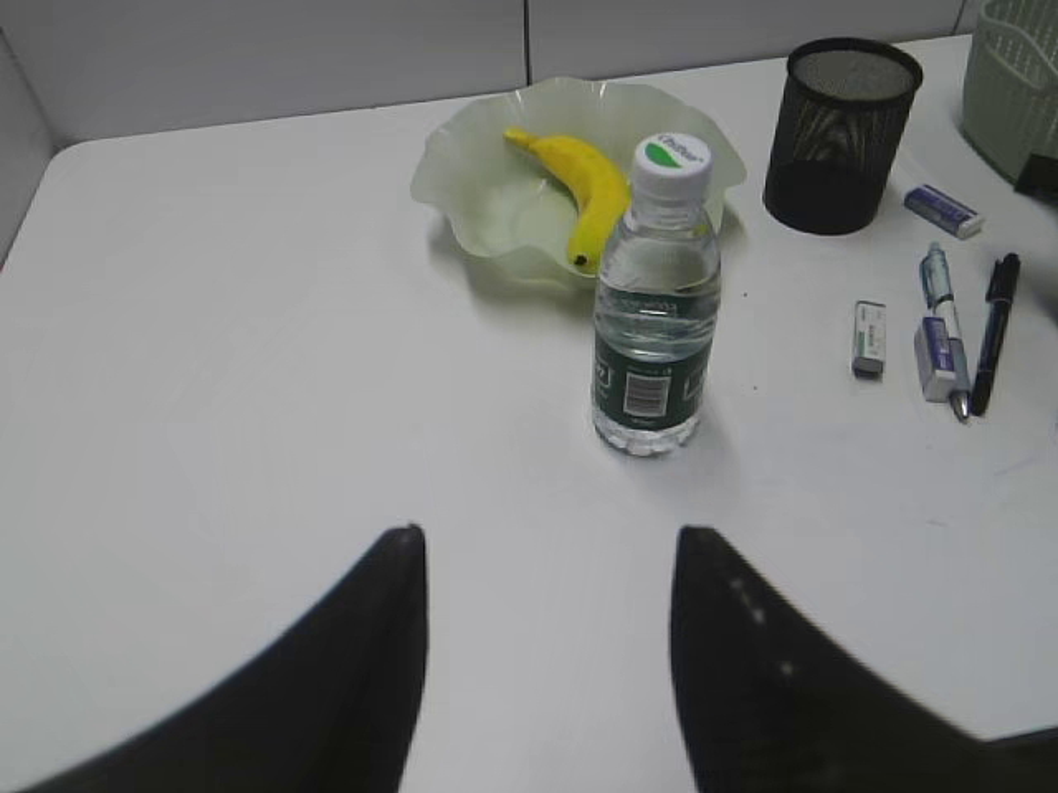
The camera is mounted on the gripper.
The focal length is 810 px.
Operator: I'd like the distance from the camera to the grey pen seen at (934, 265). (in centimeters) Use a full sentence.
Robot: Measured from the camera, the grey pen seen at (934, 265) is 51.9 centimeters away.
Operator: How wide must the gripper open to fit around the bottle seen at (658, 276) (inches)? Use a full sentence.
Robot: To fit around the bottle seen at (658, 276), the fingers should spread 2.2 inches.
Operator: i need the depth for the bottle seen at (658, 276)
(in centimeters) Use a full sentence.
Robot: From where the picture was taken, the bottle seen at (658, 276) is about 34.8 centimeters away.
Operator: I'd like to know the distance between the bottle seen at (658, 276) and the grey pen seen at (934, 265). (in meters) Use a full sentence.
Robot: A string stretched from the bottle seen at (658, 276) to the grey pen seen at (934, 265) would measure 0.265 meters.
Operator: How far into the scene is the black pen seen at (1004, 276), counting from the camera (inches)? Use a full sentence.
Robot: The distance from the camera to the black pen seen at (1004, 276) is 19.9 inches.
